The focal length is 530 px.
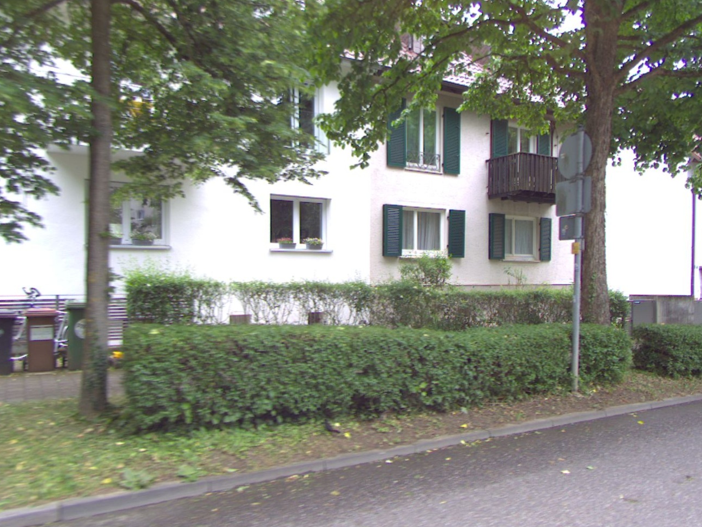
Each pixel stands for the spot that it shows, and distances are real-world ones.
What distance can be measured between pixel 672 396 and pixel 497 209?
1003 cm

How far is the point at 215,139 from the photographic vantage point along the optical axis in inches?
171

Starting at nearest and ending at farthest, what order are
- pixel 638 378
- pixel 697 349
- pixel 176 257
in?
pixel 638 378
pixel 697 349
pixel 176 257

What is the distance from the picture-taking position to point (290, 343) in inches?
193

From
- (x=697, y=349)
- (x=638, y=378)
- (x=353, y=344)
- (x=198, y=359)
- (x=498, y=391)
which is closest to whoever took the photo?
(x=198, y=359)

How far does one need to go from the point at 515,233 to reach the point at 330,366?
14.0 meters

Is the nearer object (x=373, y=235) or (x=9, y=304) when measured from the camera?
(x=9, y=304)

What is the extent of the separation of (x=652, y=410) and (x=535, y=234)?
12.0 meters

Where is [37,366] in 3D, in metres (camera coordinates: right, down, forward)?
(-4.71, 1.48, 7.60)

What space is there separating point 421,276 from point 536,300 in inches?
114

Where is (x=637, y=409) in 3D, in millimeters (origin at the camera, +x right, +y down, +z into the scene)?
(3590, 1767, 6960)

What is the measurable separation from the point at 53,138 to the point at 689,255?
83.5 ft

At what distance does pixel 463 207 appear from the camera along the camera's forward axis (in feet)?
53.8

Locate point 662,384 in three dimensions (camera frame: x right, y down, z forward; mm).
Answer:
(4461, 1690, 8017)

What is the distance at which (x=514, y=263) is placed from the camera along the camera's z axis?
17.6m

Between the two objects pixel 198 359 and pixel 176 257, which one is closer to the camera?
pixel 198 359

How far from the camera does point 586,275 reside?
856 centimetres

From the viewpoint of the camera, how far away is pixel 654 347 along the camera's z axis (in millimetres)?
8997

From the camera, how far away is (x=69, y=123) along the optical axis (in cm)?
448

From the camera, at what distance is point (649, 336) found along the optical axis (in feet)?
29.5

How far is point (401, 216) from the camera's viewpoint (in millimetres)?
15548

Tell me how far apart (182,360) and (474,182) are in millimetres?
13762

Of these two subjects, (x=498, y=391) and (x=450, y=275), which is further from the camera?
(x=450, y=275)
